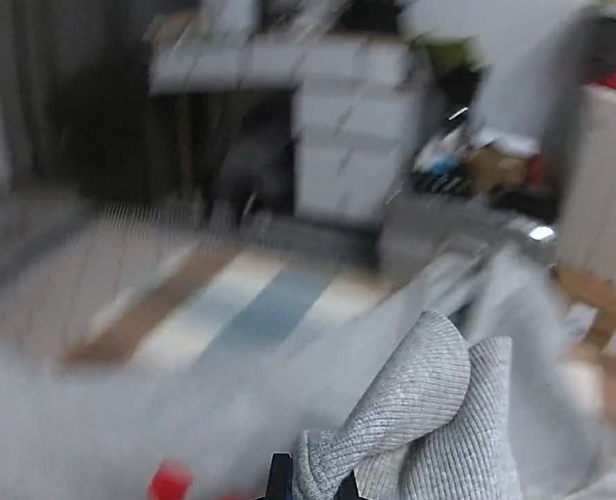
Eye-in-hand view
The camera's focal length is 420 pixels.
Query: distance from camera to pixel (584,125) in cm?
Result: 93
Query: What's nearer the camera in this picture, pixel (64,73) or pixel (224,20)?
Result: pixel (224,20)
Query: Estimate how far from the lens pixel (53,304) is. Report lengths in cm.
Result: 116
